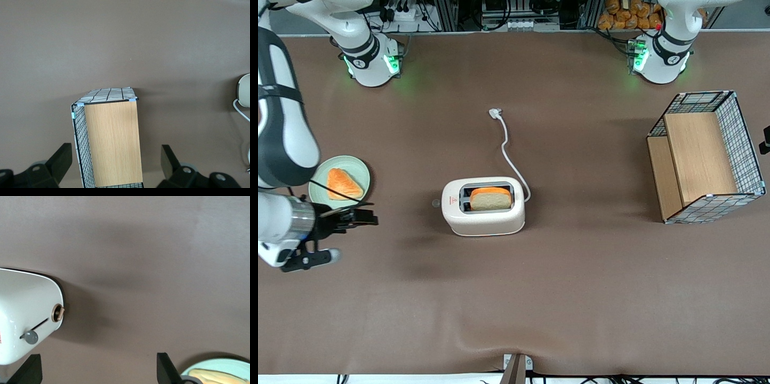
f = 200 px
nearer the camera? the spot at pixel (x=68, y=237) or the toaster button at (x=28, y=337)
the toaster button at (x=28, y=337)
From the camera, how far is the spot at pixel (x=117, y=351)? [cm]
45.0 centimeters
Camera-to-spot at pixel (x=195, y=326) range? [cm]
39.2 centimeters
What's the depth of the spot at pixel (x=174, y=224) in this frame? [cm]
34.7 centimeters
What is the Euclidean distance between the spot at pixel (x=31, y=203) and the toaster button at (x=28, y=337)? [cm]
27.6 centimeters
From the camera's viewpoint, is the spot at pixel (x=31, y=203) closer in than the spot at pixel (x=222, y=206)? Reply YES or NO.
NO
